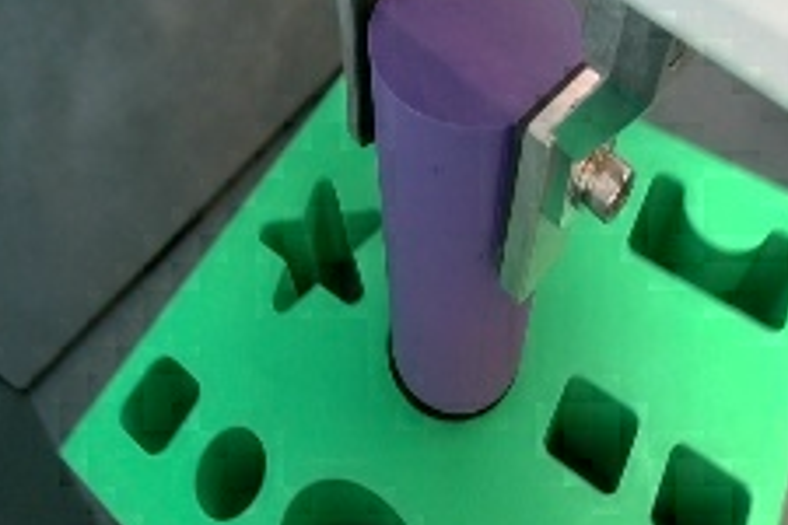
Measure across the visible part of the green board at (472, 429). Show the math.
True size ≈ 24.4 cm
Edge pixels: (133, 354), (782, 499)
Size in pixels = √((782 - 133)² + (499 - 354)²) = 665 px
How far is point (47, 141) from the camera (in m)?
0.277
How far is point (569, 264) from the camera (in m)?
0.225
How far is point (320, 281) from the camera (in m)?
0.278
